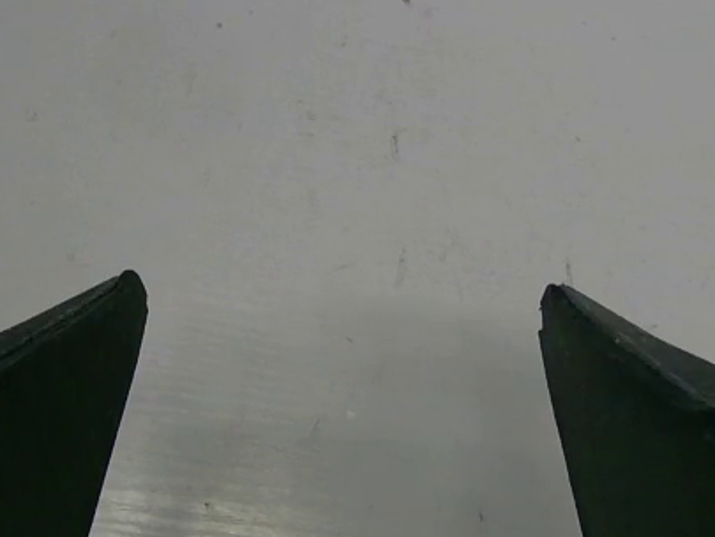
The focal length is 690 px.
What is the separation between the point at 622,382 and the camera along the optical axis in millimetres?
103

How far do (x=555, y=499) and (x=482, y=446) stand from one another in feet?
0.09

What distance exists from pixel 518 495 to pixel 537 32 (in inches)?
8.50

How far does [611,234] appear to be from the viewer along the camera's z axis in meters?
0.28

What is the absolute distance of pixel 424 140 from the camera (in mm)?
287

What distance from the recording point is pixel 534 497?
8.80 inches

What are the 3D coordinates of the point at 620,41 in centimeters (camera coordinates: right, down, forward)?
(13.0, -11.2, 33.0)

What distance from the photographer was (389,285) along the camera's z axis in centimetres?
25.3

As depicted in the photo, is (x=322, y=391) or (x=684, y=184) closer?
(x=322, y=391)

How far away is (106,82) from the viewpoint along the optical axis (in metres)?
0.28

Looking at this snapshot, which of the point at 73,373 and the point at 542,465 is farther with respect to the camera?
the point at 542,465

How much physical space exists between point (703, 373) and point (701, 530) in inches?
0.91

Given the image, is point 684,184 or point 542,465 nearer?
point 542,465

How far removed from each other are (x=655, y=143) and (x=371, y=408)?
0.583 ft

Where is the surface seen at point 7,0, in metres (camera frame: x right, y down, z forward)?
(-0.154, -0.118, 0.296)

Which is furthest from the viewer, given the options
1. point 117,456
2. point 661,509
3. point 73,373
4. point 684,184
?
point 684,184

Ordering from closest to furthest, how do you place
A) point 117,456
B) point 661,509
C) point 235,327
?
point 661,509 → point 117,456 → point 235,327

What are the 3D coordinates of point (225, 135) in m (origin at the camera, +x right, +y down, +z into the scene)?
(-0.053, -0.054, 0.275)

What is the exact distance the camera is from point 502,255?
26.5cm

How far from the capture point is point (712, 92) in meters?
0.32

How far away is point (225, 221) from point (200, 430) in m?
0.08

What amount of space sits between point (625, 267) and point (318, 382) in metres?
0.13

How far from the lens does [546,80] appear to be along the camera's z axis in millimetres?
311
